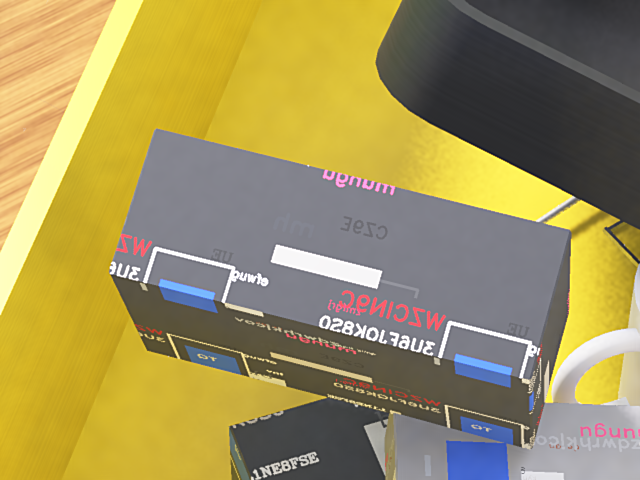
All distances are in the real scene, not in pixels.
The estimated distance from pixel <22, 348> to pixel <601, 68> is 0.3 m.
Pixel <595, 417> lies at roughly 1.2 m from the camera.
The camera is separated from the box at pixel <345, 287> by 1.1 m.
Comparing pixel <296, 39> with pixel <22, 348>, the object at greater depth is pixel <296, 39>.
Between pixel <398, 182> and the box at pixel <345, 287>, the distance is 0.3 m.
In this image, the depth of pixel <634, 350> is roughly 1.2 m.
